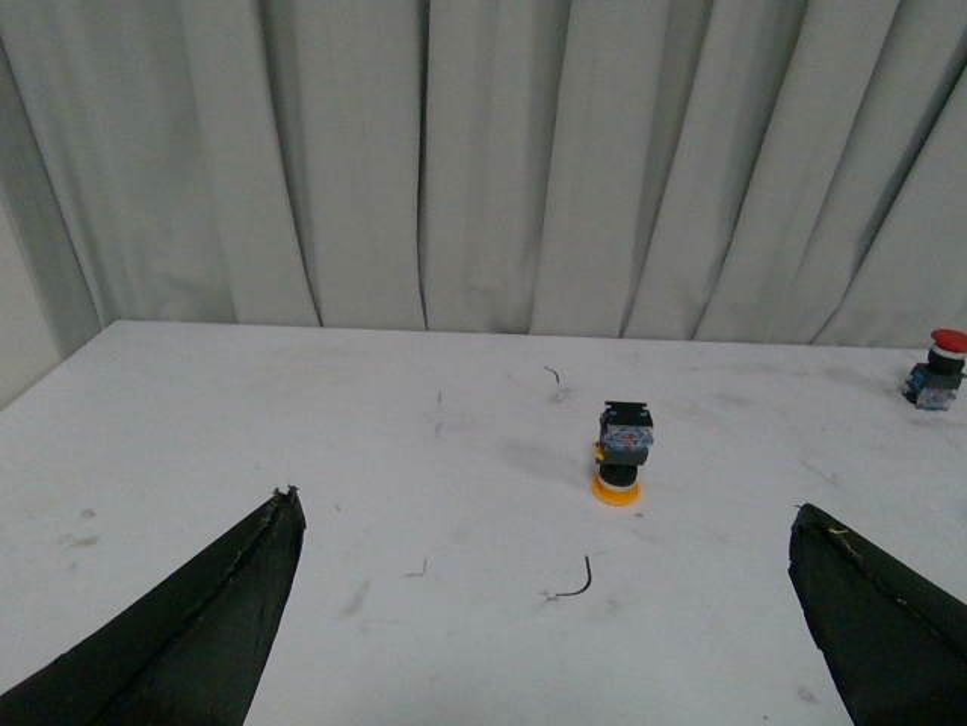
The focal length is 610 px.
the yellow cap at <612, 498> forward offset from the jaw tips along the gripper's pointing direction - 281 mm
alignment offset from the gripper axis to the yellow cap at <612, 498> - right by 92 mm and down by 252 mm
